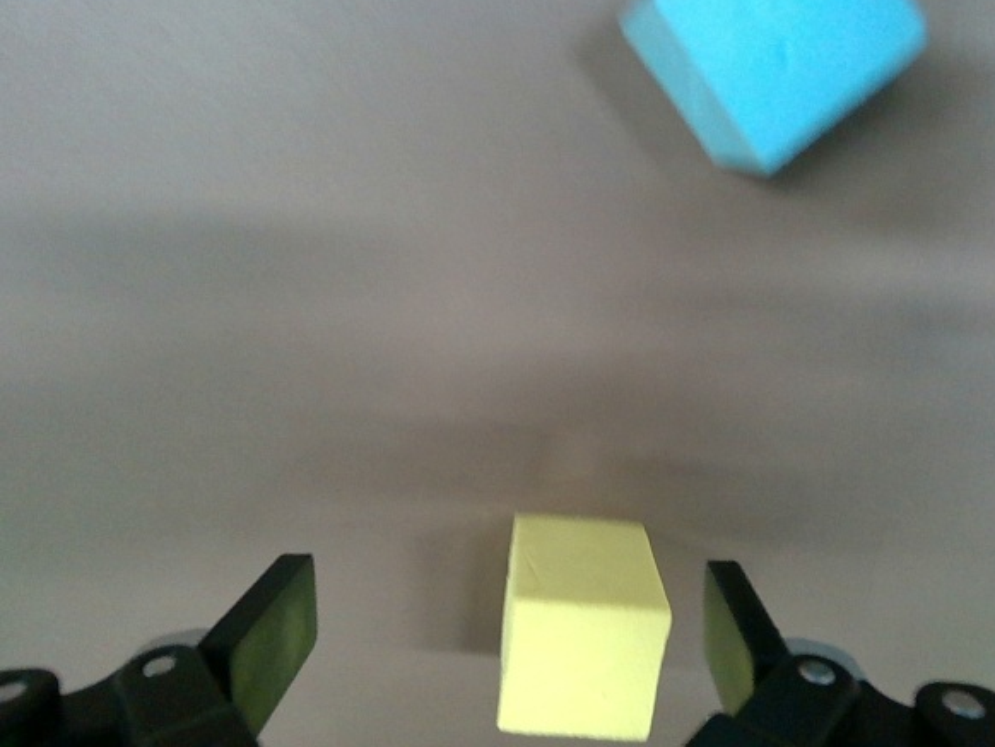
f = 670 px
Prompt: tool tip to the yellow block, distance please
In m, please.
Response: Approx. 0.09m

